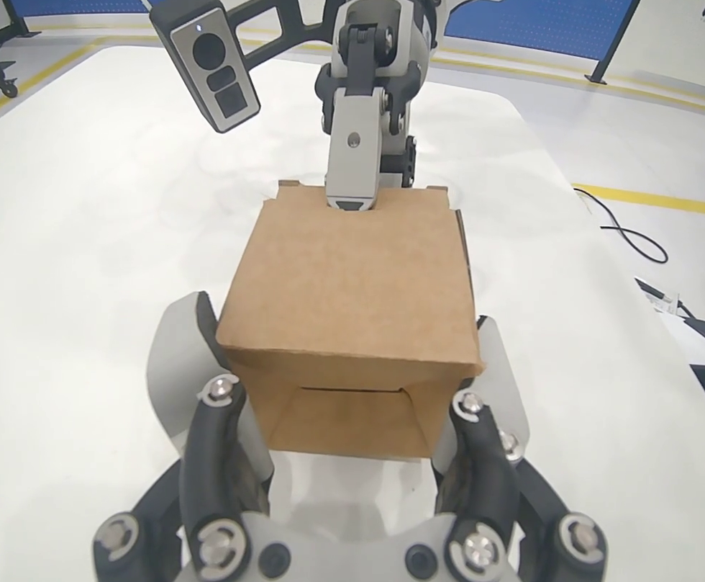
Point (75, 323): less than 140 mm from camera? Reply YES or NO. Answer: NO
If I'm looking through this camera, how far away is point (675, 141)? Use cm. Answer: Roughly 209 cm from the viewpoint.
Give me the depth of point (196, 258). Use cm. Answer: Close to 23 cm.
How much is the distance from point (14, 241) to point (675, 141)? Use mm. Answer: Approximately 3068 mm.
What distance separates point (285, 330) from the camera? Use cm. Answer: The depth is 10 cm.
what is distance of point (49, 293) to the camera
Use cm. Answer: Roughly 20 cm from the viewpoint.
